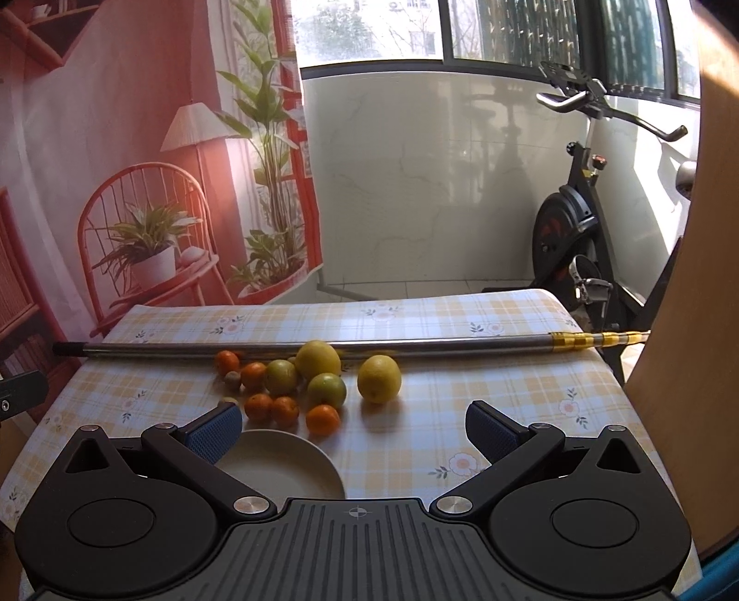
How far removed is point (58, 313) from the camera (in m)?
0.59

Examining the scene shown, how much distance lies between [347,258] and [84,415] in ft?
4.19

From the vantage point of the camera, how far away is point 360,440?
0.38m

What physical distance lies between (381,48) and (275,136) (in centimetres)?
67.4

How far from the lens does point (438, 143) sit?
1259mm

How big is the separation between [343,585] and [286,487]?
325 mm

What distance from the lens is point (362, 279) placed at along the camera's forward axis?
160.0 cm

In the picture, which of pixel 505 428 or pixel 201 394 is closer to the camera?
pixel 505 428

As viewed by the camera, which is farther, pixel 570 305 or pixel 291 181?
pixel 291 181

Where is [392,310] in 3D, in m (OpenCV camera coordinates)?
(0.068, -0.023, 0.594)

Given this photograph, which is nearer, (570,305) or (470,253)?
(570,305)

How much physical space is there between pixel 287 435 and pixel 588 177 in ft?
3.76

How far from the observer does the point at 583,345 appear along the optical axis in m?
0.44

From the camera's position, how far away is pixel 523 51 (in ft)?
3.52

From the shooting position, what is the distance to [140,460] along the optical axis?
7.5 centimetres

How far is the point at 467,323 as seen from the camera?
53.9cm

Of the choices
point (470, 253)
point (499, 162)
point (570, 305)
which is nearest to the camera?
point (570, 305)

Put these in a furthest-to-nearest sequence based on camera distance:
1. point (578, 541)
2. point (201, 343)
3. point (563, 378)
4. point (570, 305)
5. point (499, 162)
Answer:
1. point (499, 162)
2. point (570, 305)
3. point (201, 343)
4. point (563, 378)
5. point (578, 541)

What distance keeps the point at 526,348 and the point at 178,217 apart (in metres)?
0.88

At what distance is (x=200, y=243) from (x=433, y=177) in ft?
3.18

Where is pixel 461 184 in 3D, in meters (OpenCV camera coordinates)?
(0.465, -0.596, 1.347)

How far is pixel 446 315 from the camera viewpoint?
1.846ft

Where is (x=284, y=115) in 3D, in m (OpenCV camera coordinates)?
(-0.235, -0.717, 1.019)
